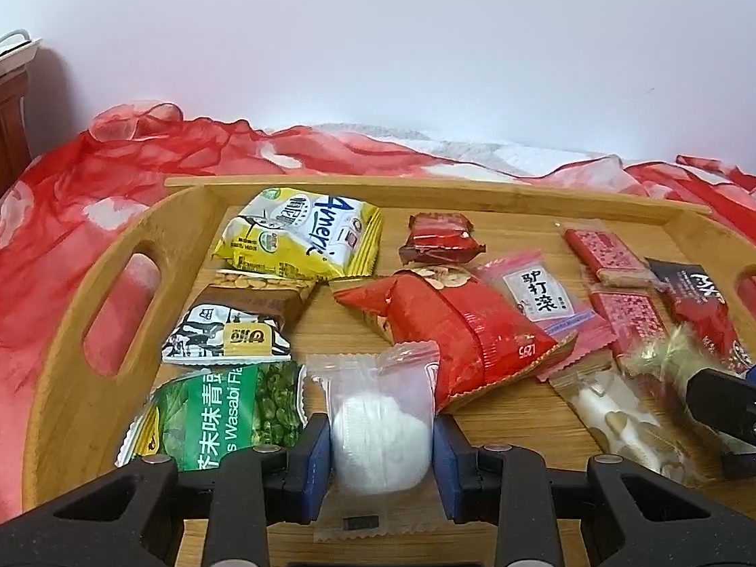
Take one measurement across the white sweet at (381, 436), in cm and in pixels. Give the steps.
Physical size: about 2.9 cm
Endpoints: (378, 392), (385, 493)
Size in the image = sqrt((385 - 378)^2 + (493 - 392)^2) = 101 px
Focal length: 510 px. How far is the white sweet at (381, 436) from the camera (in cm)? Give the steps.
Depth = focal length * physical size / size in the image = 510 * 2.9 / 101 = 14.6 cm
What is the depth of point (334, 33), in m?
0.46
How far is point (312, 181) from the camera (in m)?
0.30
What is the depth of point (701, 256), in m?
0.28
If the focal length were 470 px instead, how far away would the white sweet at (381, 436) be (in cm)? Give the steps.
Depth = focal length * physical size / size in the image = 470 * 2.9 / 101 = 13.5 cm
